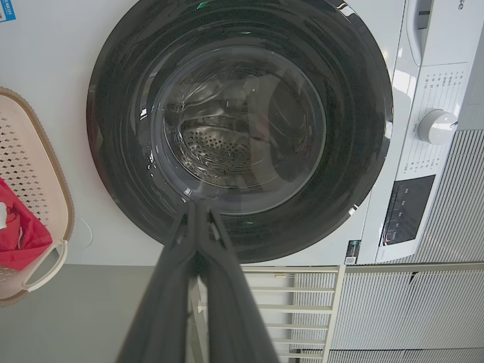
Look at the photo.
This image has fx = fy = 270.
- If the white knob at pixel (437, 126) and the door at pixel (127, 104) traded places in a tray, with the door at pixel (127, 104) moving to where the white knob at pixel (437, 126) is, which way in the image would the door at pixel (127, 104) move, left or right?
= right
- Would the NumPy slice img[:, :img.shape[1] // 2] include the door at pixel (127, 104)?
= yes
